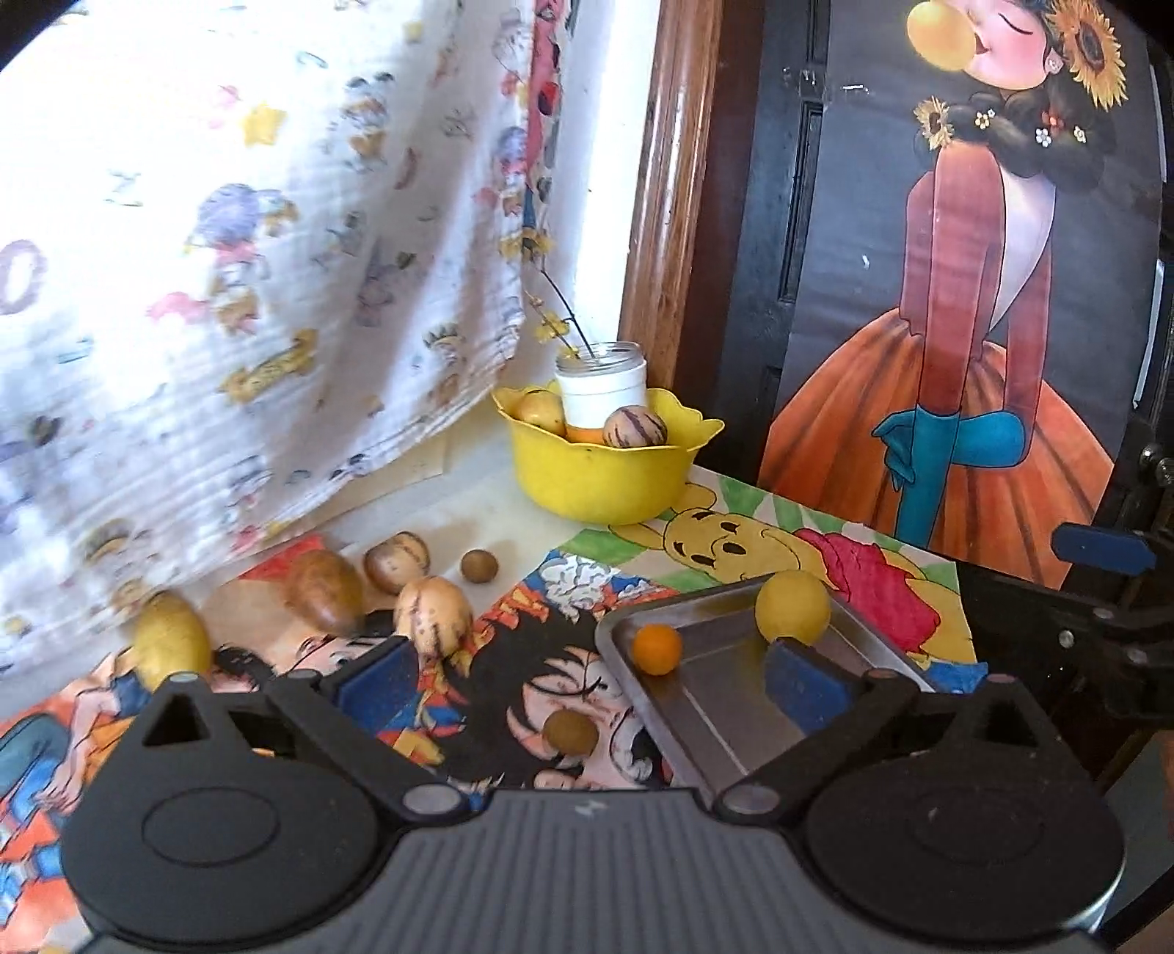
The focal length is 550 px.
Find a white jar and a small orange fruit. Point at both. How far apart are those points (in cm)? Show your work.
White jar: at (601, 382), depth ≈ 46.2 cm
Small orange fruit: at (658, 643), depth ≈ 33.8 cm
Offset across the image ≈ 19.8 cm
Depth offset = 46.2 - 33.8 = 12.4 cm
Total distance = √(offset across the image² + depth offset²) = √(19.8² + 12.4²) = 23.4 cm
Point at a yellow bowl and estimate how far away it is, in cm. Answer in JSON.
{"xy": [580, 481], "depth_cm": 47.0}
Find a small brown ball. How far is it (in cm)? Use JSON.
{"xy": [569, 733], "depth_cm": 27.4}
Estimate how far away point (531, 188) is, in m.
0.496
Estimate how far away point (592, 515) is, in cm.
50.1
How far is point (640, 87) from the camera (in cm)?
50.3
